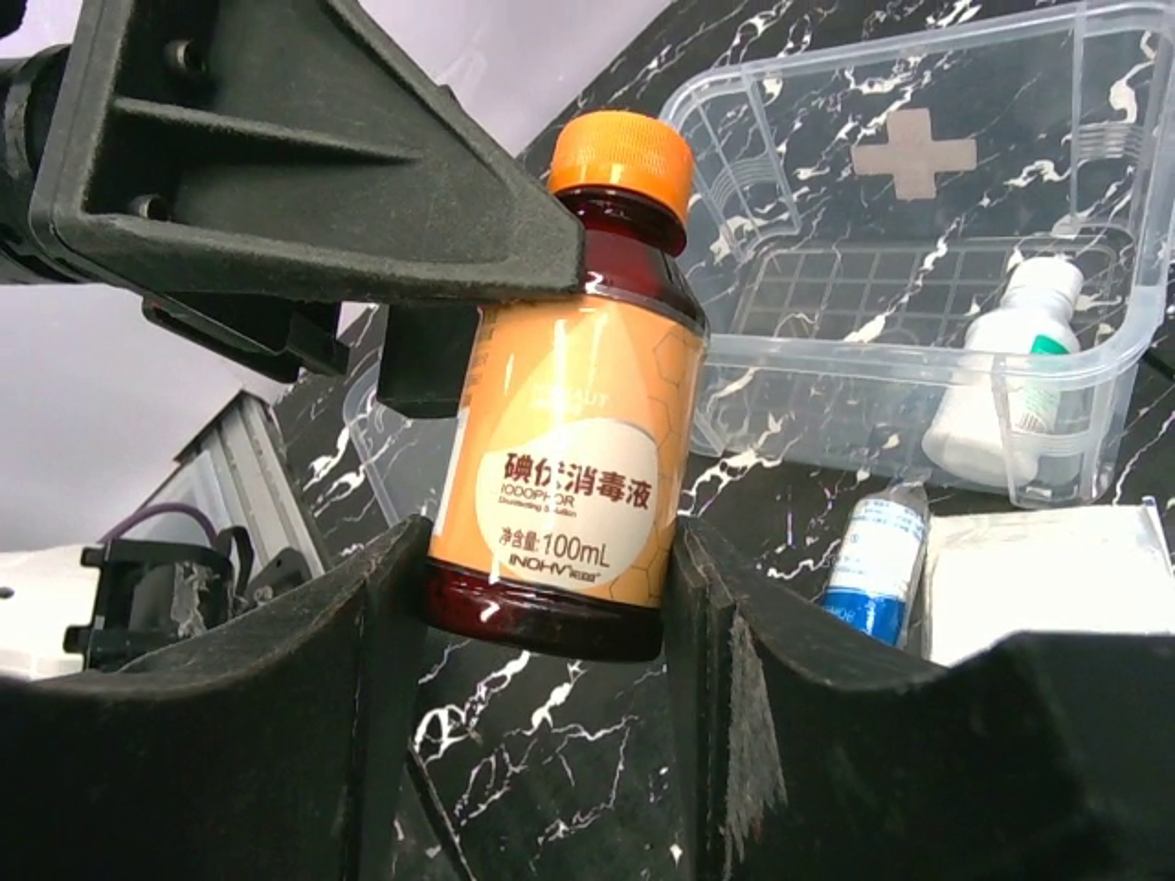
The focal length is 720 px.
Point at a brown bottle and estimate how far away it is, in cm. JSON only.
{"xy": [557, 518], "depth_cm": 11.4}
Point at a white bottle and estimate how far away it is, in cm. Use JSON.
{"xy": [1030, 322], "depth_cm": 30.6}
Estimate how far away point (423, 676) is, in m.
0.434
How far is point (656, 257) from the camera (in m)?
0.130
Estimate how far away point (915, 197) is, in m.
0.376
